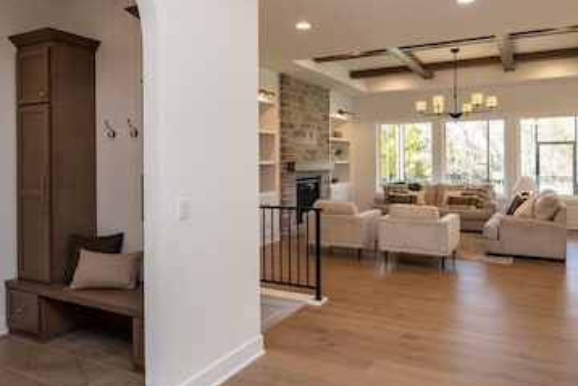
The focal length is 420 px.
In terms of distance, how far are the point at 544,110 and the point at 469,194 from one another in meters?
2.23

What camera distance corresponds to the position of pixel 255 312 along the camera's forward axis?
118 inches

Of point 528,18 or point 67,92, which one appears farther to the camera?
point 528,18

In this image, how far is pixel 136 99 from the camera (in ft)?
11.4

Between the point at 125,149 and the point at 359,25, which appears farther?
the point at 359,25

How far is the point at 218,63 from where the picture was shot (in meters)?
2.57

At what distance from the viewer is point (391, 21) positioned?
4444 millimetres

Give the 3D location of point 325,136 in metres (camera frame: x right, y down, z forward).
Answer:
(0.78, -1.17, 8.48)

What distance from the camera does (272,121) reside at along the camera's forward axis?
23.2 ft

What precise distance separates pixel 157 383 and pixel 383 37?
4.40 metres

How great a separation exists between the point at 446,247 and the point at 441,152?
4.26 metres

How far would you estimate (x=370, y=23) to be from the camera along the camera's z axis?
14.8 ft

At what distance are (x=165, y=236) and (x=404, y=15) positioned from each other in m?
3.40

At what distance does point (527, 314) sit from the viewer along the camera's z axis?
139 inches

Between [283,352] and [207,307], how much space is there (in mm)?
774

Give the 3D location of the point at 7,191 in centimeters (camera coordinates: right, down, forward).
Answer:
(-218, -4, 362)

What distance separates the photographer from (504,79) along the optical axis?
7546 mm

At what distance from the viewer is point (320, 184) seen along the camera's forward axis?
8.52 meters

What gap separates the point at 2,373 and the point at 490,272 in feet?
14.9

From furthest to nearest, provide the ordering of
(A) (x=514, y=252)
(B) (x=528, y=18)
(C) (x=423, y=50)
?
(C) (x=423, y=50) → (A) (x=514, y=252) → (B) (x=528, y=18)

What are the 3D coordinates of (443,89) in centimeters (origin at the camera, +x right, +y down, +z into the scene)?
(324, -217, 838)

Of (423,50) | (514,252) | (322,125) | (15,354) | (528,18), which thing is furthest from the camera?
(322,125)

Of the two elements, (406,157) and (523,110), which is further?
(406,157)
